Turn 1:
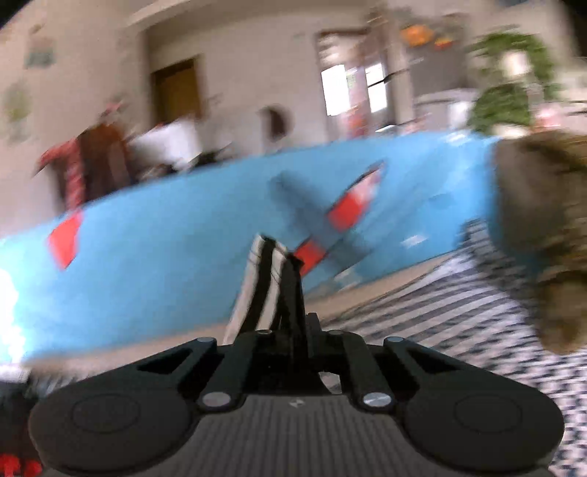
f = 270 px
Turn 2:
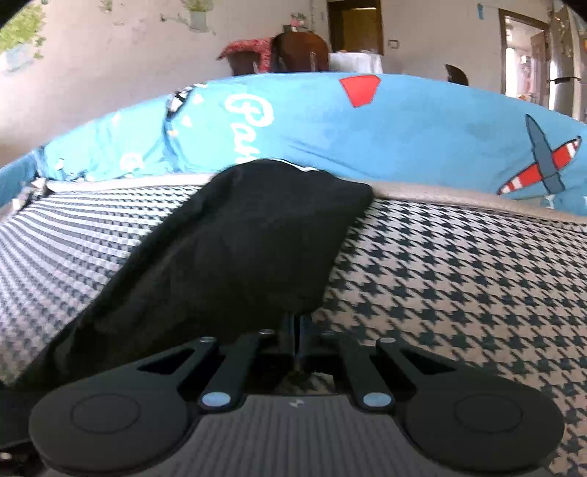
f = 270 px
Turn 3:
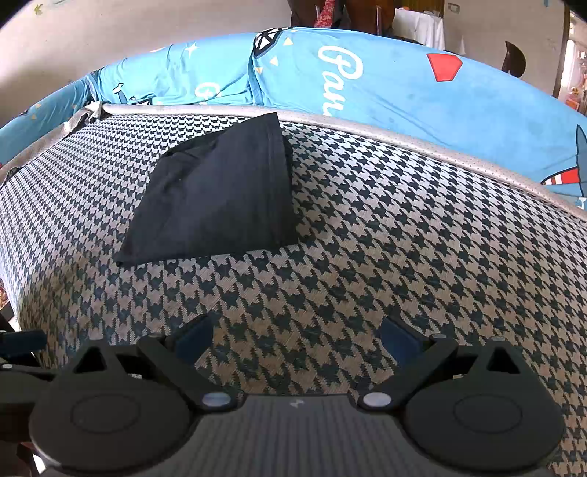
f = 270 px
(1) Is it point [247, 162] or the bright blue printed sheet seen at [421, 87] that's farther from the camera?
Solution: the bright blue printed sheet seen at [421, 87]
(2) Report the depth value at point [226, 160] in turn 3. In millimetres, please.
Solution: 300 mm
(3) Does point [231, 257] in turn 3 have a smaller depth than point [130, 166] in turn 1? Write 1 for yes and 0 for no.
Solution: 1
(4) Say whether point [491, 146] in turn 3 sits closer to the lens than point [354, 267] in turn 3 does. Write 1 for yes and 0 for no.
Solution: 0
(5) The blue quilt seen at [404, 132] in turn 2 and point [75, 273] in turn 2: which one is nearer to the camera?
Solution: point [75, 273] in turn 2
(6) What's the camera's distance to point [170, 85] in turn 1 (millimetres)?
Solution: 3136 mm
